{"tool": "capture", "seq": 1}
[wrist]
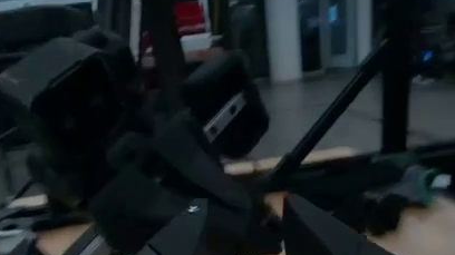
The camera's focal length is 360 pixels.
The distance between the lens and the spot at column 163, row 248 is 7.0cm.
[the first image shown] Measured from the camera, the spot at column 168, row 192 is 15.5cm away.
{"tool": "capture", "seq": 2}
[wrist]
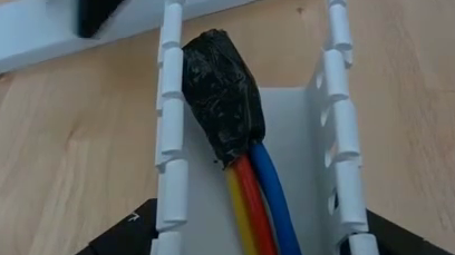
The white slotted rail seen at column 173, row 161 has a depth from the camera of 7.7cm.
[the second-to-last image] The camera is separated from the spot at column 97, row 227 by 15.7cm.
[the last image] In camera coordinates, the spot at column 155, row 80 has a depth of 19.3cm.
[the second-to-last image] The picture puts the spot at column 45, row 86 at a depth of 15.5cm.
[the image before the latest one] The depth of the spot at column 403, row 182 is 56.5cm.
